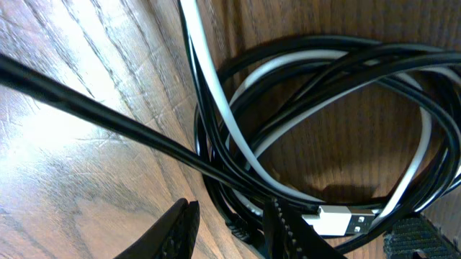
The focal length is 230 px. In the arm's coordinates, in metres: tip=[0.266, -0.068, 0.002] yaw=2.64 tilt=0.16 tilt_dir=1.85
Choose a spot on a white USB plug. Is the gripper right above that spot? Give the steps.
White USB plug: at (338, 220)
Spot straight below the gripper: (227, 194)
Error right in the image ≈ 0.052 m
Error up in the image ≈ -0.015 m
Image right, in the arm's axes = (cos(yaw), sin(yaw)) = (cos(2.64), sin(2.64)) = (-0.877, 0.481)
Image up, in the arm's axes = (-sin(yaw), cos(yaw)) = (-0.481, -0.877)
Move = error right * image right + error up * image up = 0.052 * (-0.877, 0.481) + (-0.015) * (-0.481, -0.877) = (-0.038, 0.038) m
Target = tip + move = (0.266, -0.068) + (-0.038, 0.038) = (0.228, -0.030) m
Length of the move = sqrt((-0.038)^2 + 0.038^2) = 0.054 m
Lined up (within 0.02 m)? 0.054 >= 0.02, so no
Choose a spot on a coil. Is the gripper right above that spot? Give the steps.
Coil: at (325, 79)
Spot straight below the gripper: (227, 194)
Error right in the image ≈ 0.033 m
Error up in the image ≈ 0.051 m
Image right, in the arm's axes = (cos(yaw), sin(yaw)) = (cos(2.64), sin(2.64)) = (-0.877, 0.481)
Image up, in the arm's axes = (-sin(yaw), cos(yaw)) = (-0.481, -0.877)
Move = error right * image right + error up * image up = 0.033 * (-0.877, 0.481) + 0.051 * (-0.481, -0.877) = (-0.053, -0.029) m
Target = tip + move = (0.266, -0.068) + (-0.053, -0.029) = (0.213, -0.097) m
Length of the move = sqrt((-0.053)^2 + (-0.029)^2) = 0.060 m
Lined up (within 0.02 m)? 0.060 >= 0.02, so no
